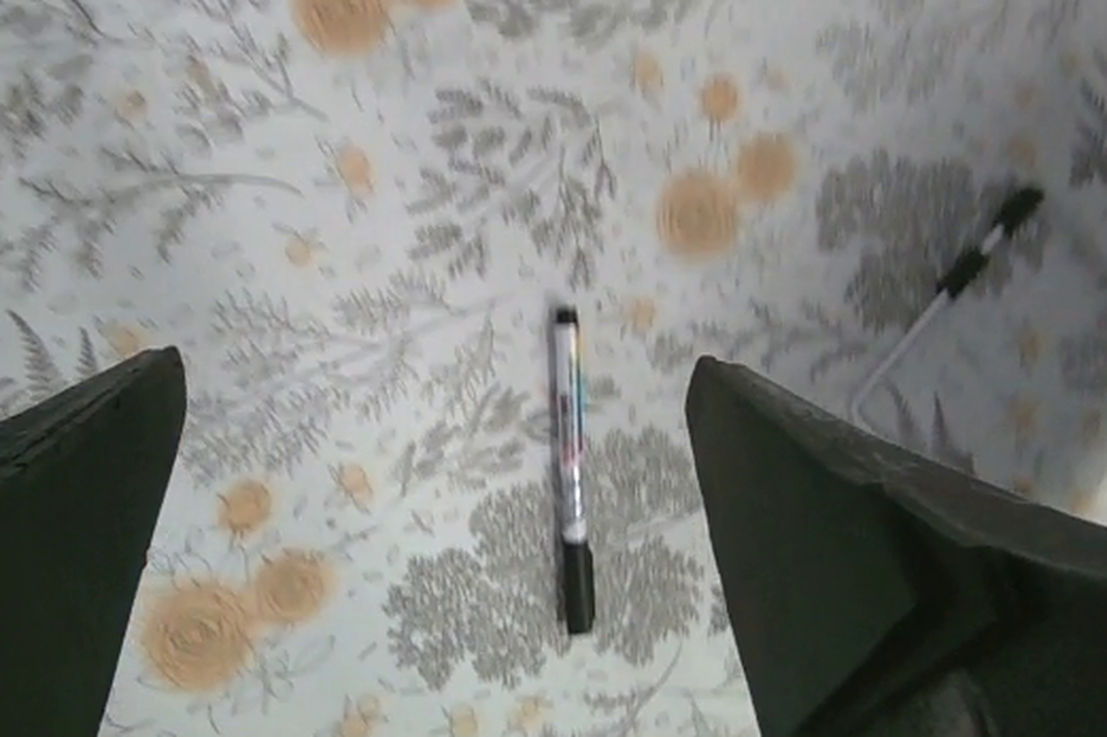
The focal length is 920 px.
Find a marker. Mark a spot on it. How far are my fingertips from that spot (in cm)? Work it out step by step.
Where the fingertips would meet: at (428, 385), depth: about 14.9 cm
Marker: at (566, 328), depth: about 40.1 cm
Ahead = object depth - fingertip depth = 40.1 - 14.9 = 25.2 cm
Right of the fingertips: about 5.6 cm
Down from the fingertips: about 0.7 cm
Total distance = sqrt(ahead^2 + right^2 + down^2) = sqrt(25.2^2 + 5.6^2 + 0.7^2) = 25.8 cm
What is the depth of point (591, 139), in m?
0.404
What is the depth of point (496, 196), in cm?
39.6
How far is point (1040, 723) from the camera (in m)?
0.063
